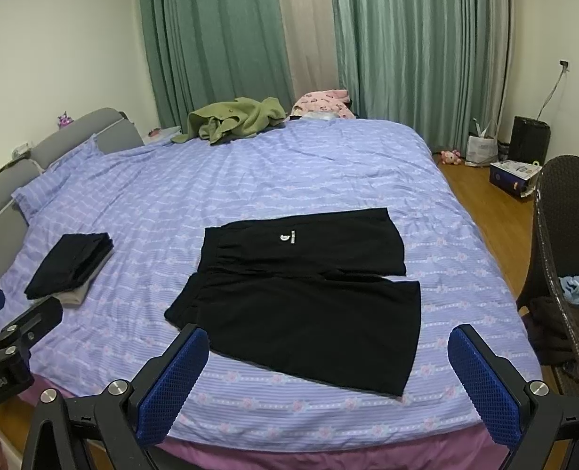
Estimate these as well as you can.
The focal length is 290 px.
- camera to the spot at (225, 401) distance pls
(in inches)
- 17.7in
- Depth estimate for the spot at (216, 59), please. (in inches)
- 86.3in
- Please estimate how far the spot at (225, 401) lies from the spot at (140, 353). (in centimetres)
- 23.9cm
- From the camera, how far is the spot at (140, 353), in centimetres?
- 54.4cm
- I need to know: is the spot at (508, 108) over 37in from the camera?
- yes
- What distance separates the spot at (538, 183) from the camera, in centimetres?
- 51.1cm
